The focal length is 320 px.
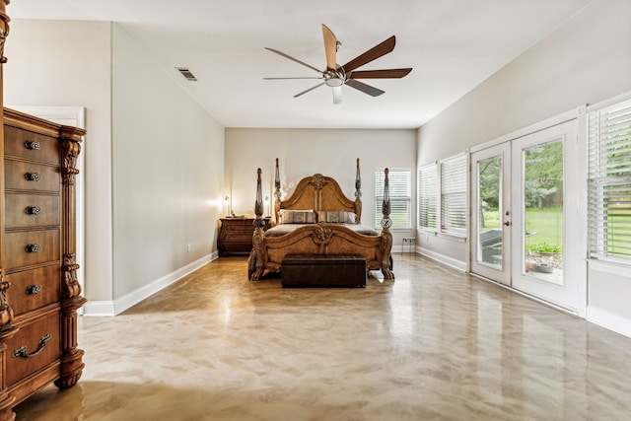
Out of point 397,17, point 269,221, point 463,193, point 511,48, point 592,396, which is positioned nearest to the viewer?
point 592,396

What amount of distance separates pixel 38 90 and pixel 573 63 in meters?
5.24

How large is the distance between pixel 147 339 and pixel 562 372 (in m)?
2.97

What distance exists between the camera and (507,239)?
13.9 ft

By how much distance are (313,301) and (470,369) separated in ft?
6.30

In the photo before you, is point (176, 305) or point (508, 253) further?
point (508, 253)

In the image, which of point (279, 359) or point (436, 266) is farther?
point (436, 266)

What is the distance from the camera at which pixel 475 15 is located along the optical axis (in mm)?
3066

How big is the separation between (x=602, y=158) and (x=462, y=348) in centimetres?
217

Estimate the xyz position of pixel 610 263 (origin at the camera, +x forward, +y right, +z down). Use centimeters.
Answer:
(278, 255, 46)

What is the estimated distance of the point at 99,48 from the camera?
3188mm

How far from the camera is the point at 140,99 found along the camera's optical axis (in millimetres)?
3717

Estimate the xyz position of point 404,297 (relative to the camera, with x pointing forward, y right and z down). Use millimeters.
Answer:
(3830, 1062, 1032)

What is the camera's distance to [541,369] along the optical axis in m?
2.08

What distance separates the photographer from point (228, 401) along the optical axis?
1751mm

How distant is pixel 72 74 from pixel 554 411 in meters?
4.59

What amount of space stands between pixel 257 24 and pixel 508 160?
3464 millimetres

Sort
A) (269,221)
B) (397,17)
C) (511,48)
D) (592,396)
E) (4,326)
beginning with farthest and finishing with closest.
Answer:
1. (269,221)
2. (511,48)
3. (397,17)
4. (592,396)
5. (4,326)

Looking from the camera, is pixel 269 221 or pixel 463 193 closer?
pixel 463 193

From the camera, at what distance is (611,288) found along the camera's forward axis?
9.12 feet

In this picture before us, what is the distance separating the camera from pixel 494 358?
7.34ft

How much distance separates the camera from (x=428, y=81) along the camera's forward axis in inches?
184

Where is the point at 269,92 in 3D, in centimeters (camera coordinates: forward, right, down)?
(510, -73, -188)
